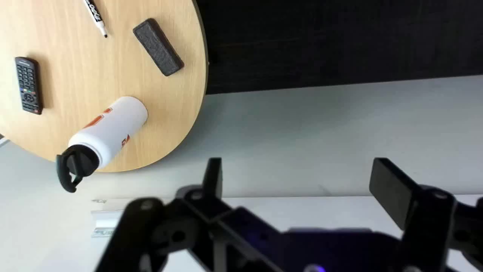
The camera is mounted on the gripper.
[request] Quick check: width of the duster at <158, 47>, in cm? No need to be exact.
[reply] about 6 centimeters
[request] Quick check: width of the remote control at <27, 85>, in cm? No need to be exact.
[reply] about 6 centimeters
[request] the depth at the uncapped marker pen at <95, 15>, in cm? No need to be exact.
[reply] about 63 centimeters
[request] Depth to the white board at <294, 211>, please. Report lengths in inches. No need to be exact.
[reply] about 25 inches
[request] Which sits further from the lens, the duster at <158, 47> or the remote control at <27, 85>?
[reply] the remote control
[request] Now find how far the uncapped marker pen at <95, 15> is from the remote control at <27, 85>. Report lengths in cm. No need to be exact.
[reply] about 30 centimeters
